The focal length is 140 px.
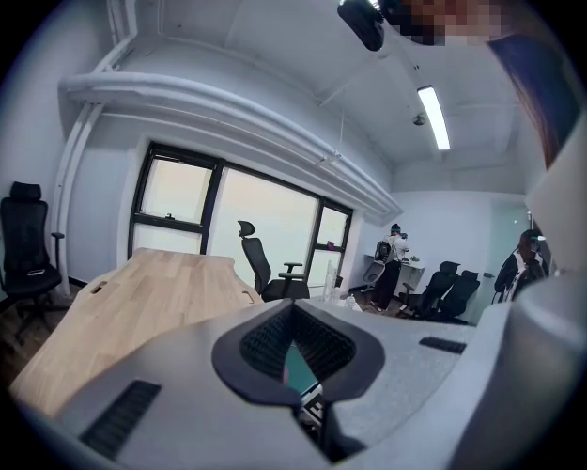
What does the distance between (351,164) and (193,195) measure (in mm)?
1978

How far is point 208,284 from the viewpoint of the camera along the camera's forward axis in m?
0.628

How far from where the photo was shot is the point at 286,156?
166.1 cm

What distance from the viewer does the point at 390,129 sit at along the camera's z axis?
6.414 ft

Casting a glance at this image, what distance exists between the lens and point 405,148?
228.4 cm

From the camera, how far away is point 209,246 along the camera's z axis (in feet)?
5.360

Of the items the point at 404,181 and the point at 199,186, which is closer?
the point at 199,186

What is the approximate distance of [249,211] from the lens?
73.17 inches

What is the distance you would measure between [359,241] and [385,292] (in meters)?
1.119

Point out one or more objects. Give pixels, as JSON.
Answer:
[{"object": "box", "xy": [295, 365]}]

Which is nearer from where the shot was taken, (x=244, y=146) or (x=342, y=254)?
(x=244, y=146)

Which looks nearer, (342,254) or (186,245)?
(186,245)

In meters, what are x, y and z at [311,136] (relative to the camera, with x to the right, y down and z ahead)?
(0.177, -0.968, 1.219)

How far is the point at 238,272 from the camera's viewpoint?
188.8 centimetres

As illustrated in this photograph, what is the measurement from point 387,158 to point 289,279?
356.3 centimetres

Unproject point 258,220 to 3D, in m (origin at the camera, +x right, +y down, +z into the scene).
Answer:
(-0.488, -0.204, 1.947)

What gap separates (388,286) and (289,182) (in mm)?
2390

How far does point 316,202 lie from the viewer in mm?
2433
